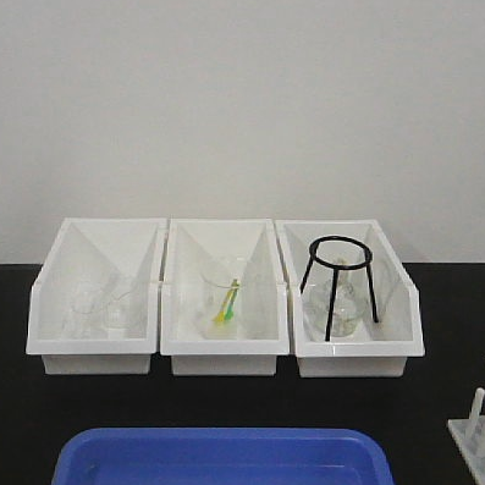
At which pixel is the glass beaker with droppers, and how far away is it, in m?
(225, 285), 0.921 m
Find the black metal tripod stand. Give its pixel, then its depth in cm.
(313, 251), 89.8 cm
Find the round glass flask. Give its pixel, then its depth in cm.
(346, 320), 83.9 cm
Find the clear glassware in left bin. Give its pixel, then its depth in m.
(95, 312), 0.858 m
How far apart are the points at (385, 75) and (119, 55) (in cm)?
38.7
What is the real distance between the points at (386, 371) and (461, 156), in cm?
37.9
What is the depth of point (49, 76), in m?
0.87
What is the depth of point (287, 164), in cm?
93.4
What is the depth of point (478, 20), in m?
0.85
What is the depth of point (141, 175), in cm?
93.8
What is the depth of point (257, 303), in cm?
88.6
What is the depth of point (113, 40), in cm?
85.3
